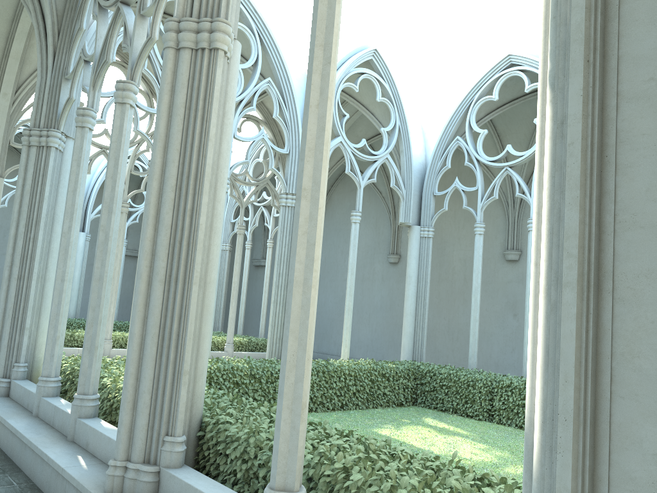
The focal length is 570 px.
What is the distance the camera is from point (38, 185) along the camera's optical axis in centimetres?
799

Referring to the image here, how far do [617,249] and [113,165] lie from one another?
5287 mm

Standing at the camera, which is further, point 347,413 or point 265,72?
point 265,72

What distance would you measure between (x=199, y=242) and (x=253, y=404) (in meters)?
1.85

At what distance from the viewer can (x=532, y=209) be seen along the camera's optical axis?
38.0ft

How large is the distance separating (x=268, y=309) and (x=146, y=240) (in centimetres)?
2101

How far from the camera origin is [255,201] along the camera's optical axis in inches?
639

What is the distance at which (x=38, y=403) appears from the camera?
6.54 meters

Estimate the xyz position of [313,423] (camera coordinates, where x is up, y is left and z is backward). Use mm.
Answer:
(-1465, 124, -4697)

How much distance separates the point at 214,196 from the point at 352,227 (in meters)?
7.71

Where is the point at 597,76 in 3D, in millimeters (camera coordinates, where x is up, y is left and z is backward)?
(553, -877, -1853)

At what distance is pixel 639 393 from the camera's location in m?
1.66

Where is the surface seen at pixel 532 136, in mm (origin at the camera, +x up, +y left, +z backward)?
(2969, -5513, -15350)

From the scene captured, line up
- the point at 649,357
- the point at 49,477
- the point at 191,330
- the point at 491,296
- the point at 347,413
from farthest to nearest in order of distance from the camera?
1. the point at 491,296
2. the point at 347,413
3. the point at 49,477
4. the point at 191,330
5. the point at 649,357

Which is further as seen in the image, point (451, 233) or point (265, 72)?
point (451, 233)

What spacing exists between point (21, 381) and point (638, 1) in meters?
8.03

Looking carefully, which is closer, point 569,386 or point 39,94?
point 569,386

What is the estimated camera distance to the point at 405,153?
1334cm

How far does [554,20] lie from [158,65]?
834 cm

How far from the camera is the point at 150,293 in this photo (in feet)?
14.4

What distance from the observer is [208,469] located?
4608mm

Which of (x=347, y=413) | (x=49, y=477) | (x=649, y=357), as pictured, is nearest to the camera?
(x=649, y=357)

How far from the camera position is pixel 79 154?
694 cm
